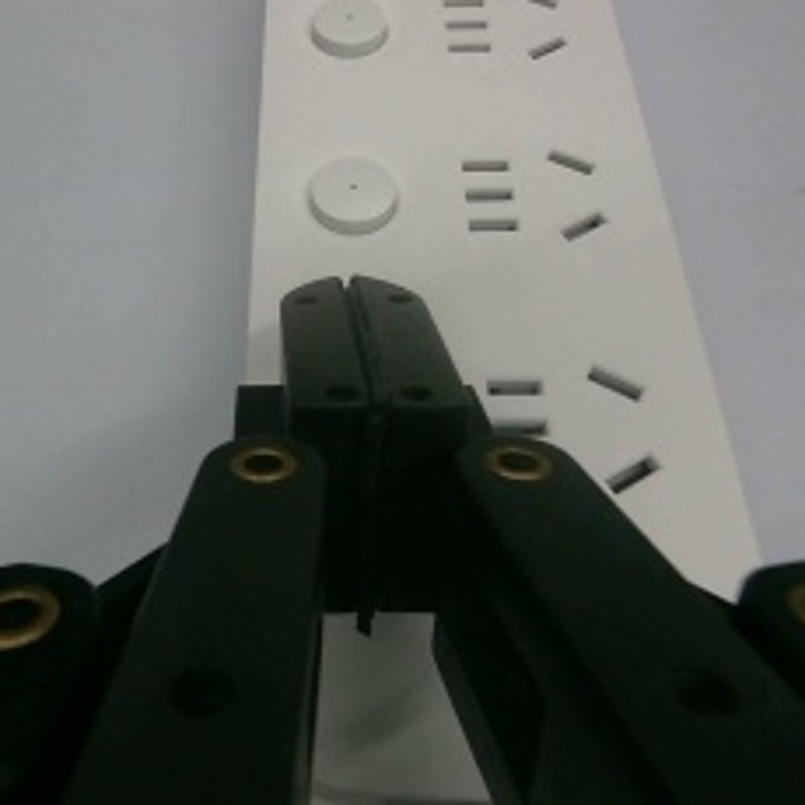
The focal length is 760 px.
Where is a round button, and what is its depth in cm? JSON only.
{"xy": [355, 194], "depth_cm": 13.1}
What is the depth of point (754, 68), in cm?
18.3
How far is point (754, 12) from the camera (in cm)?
19.2
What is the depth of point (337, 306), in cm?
10.3
